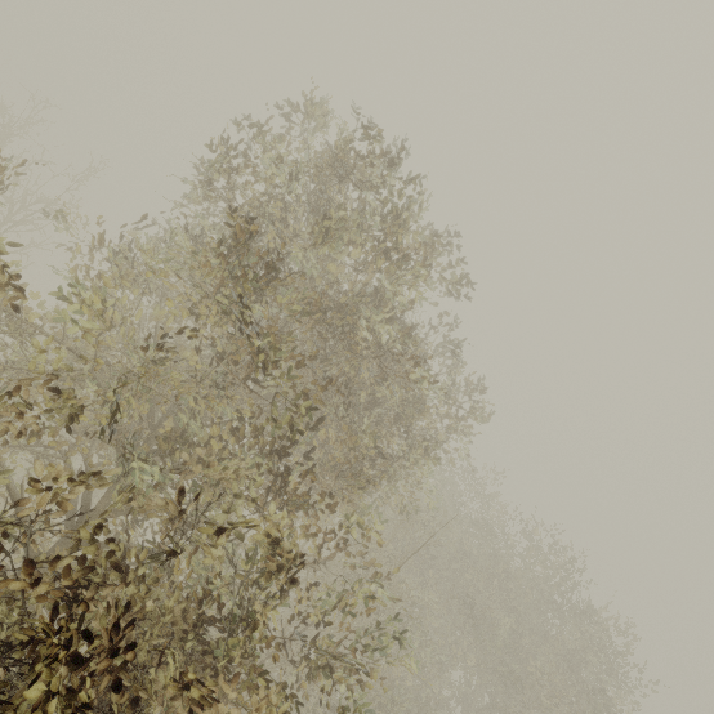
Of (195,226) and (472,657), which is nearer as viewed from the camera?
(195,226)

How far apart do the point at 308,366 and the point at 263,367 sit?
1899 mm

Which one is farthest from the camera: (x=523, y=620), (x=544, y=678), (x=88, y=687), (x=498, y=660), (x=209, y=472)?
(x=523, y=620)

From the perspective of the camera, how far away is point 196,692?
2926mm

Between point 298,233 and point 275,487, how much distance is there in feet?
11.9

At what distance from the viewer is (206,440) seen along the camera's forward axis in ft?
17.9

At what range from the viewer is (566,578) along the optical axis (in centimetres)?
1399

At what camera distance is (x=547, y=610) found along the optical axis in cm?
1502

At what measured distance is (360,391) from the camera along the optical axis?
701cm

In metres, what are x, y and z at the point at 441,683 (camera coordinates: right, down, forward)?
(3.29, 12.94, 15.92)

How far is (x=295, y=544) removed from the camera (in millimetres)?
4221

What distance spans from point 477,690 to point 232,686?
16531 millimetres

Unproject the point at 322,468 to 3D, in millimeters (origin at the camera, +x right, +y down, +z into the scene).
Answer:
(-710, 2235, 8118)

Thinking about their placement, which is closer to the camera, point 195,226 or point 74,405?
point 74,405

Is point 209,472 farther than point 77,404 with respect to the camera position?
Yes

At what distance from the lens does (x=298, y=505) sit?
4.88m

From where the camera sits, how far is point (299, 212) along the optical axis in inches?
229

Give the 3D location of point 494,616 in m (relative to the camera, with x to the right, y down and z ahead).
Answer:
(4.83, 9.25, 14.52)

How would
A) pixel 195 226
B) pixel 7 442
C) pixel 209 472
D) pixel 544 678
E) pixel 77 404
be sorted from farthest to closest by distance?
pixel 544 678
pixel 195 226
pixel 7 442
pixel 209 472
pixel 77 404

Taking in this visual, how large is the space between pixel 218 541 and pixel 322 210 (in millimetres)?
5443

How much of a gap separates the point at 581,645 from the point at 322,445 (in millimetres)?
12896

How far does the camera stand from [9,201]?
13858 millimetres

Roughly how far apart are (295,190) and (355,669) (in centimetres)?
575
